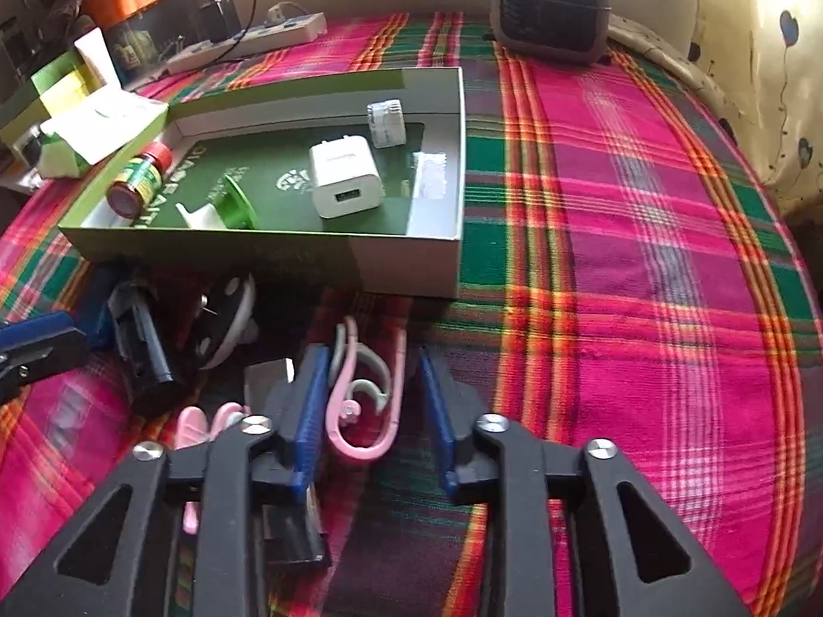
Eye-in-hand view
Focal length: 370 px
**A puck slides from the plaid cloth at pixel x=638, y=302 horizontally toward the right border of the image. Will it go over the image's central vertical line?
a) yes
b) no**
b) no

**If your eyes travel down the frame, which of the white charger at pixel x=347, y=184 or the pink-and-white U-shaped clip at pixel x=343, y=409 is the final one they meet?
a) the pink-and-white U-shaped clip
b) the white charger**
a) the pink-and-white U-shaped clip

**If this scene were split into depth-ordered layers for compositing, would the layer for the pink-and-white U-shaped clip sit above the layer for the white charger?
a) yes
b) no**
a) yes

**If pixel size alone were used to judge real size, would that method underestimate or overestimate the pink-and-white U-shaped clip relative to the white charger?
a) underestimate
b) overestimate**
b) overestimate

